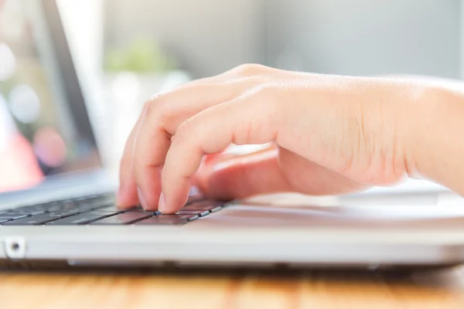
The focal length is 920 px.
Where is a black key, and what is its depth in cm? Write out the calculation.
Location: (78, 219)
Opposite edges: (46, 224), (110, 214)
Size in pixels = √((110 - 46)² + (224 - 214)²) = 65 px
True size ≈ 2.6 cm
Distance from the camera = focal length · true size / size in pixels = 920 · 2.6 / 65 = 36.8 cm
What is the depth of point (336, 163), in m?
0.370
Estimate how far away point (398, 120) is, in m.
0.358
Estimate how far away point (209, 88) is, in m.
0.391
